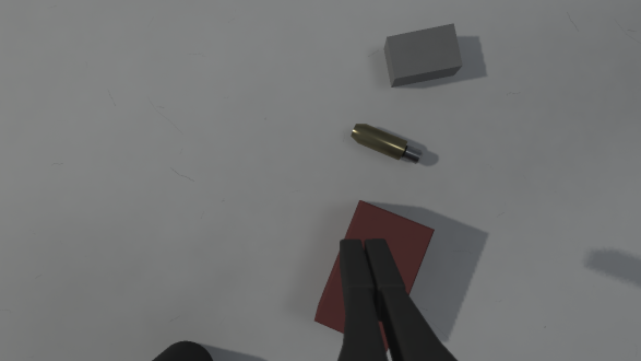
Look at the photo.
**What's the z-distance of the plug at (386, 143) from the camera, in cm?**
approximately 24.9 centimetres

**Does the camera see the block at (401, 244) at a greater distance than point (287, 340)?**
nope

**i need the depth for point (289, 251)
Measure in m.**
approximately 0.265 metres

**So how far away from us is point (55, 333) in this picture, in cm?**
approximately 27.4 centimetres

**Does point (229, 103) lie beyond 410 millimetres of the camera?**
nope

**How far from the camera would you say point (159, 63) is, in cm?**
approximately 28.1 centimetres

